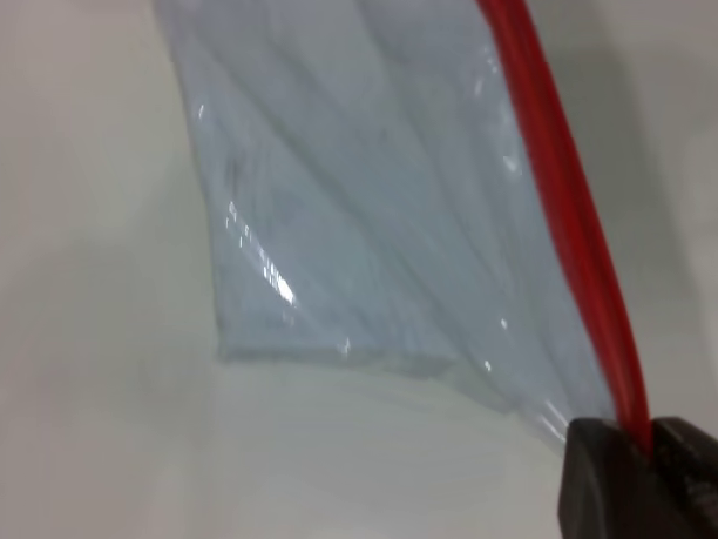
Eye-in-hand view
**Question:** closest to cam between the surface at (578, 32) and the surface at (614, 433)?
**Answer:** The surface at (614, 433) is closest.

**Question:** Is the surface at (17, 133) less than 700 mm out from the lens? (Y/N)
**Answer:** Y

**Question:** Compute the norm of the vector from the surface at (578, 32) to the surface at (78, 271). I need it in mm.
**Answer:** My estimate is 213 mm.

